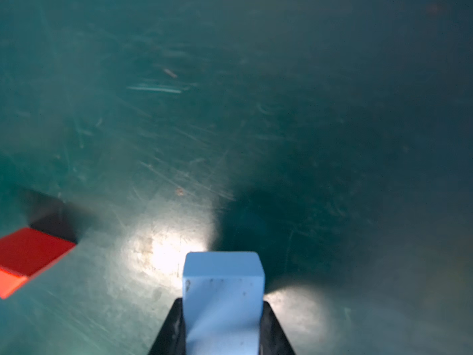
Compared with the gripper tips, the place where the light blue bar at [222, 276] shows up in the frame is higher.
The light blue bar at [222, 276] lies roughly 29 mm from the fingertips.
